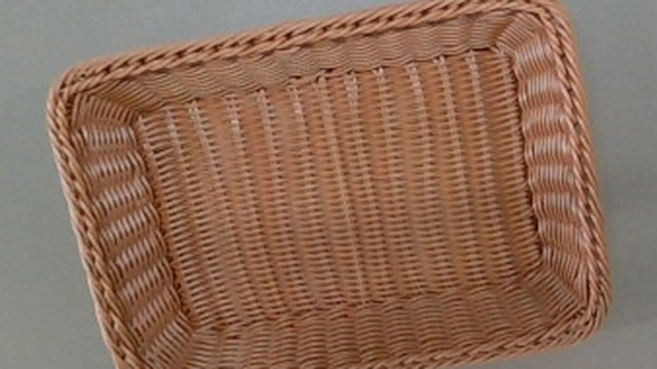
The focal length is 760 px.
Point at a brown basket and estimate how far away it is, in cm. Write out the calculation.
Pixel: (346, 197)
Edge pixels: (81, 244), (590, 157)
Size in pixels = √((590 - 81)² + (244 - 157)²) = 516 px
Physical size ≈ 34.0 cm
Distance from the camera = focal length × physical size / size in pixels = 760 × 34.0 / 516 = 50.1 cm
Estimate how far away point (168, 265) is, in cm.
55.9
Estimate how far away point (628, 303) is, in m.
0.569
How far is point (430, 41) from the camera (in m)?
0.509
